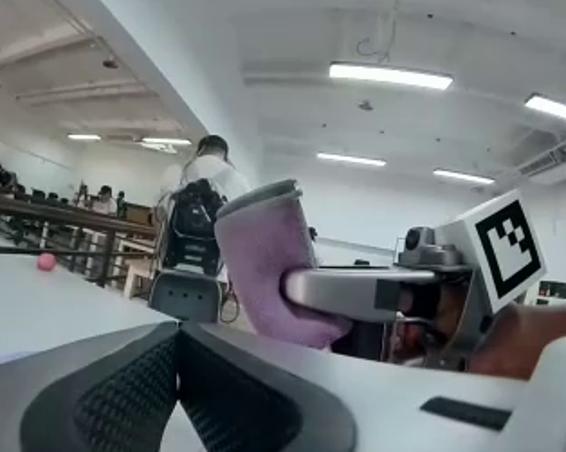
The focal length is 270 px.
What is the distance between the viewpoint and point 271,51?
3338 millimetres

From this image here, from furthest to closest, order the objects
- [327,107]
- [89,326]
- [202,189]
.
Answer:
[327,107]
[202,189]
[89,326]

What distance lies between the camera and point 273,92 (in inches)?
168.21

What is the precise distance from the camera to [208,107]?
2.730m

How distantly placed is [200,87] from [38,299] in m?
2.547

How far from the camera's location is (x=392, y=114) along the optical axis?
455.8cm

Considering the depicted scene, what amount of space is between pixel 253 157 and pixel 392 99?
2.672 metres

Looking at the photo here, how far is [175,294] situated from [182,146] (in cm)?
512.9

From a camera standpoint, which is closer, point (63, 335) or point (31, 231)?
point (63, 335)

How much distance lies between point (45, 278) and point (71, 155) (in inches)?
261.32

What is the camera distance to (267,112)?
4.863 m

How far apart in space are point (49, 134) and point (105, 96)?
7.122ft

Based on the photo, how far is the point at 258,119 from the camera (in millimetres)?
5139

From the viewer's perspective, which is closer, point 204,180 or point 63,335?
point 63,335

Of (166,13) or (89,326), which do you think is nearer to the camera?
(89,326)

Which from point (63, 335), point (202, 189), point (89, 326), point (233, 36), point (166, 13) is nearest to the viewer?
point (63, 335)

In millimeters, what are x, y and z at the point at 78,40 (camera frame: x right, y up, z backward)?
(-2796, 2789, -2654)

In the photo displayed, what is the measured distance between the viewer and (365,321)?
0.189 meters

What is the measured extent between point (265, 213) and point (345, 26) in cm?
363.3

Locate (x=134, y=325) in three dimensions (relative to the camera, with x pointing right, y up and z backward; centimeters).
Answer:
(-39.2, -29.4, -67.1)

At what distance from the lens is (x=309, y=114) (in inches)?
190.00

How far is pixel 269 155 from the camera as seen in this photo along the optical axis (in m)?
6.206

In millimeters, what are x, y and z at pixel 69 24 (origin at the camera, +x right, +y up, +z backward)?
(-2858, 3001, -2458)
